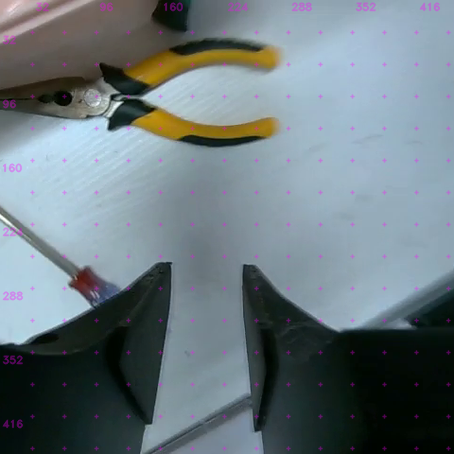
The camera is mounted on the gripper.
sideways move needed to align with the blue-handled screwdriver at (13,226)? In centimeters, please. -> Something like 11.9 cm left.
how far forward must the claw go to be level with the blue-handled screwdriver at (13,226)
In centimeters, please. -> Still 6.0 cm.
